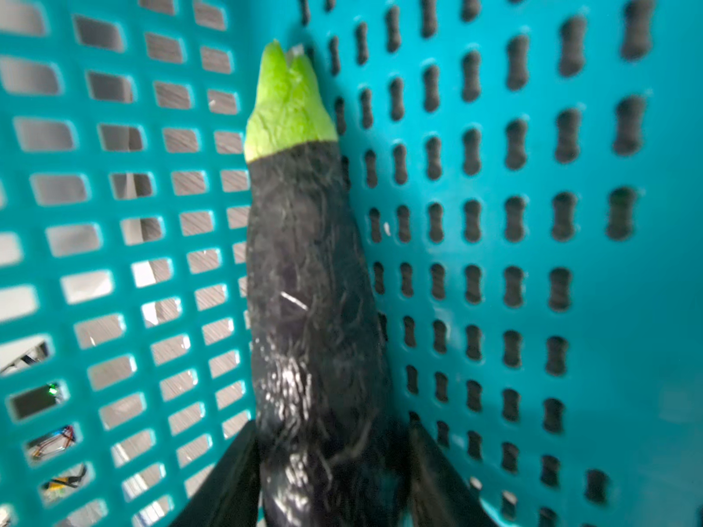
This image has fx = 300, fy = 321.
- dist the surface at <539, 157> to the surface at <580, 374>? Measure in cm. Roughly is fine.
= 5
- Could you estimate how far the surface at <368, 444> is from the camera? Measure in cm. Roughly is fine.
= 7
- Give a pixel on a dark purple eggplant, and its distance along the optical axis in cm.
= <309, 283>, 7 centimeters
